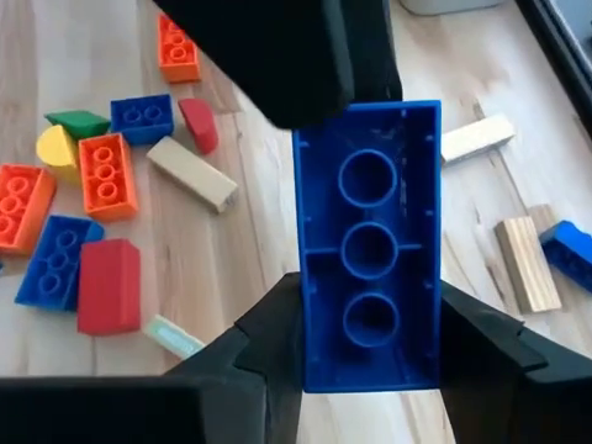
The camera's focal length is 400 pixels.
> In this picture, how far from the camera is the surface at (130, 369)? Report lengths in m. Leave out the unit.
0.280
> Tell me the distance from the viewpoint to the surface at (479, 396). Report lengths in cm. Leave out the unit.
6.9
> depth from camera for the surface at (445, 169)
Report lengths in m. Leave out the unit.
0.343
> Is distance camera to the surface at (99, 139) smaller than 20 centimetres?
No
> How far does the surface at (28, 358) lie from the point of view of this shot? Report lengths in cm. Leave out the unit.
28.3
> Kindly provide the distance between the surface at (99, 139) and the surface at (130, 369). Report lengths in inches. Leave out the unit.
6.8
